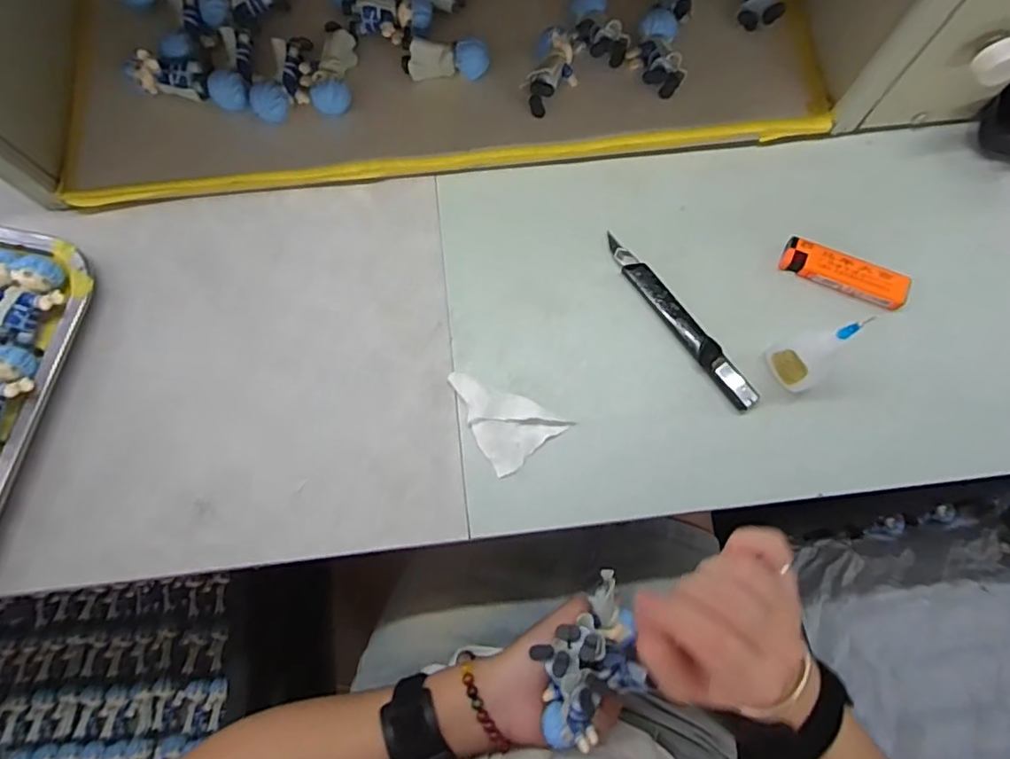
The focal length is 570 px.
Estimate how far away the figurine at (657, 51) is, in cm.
41.0
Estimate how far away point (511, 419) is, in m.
0.361
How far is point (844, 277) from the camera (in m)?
0.376
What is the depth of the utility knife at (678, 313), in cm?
37.7
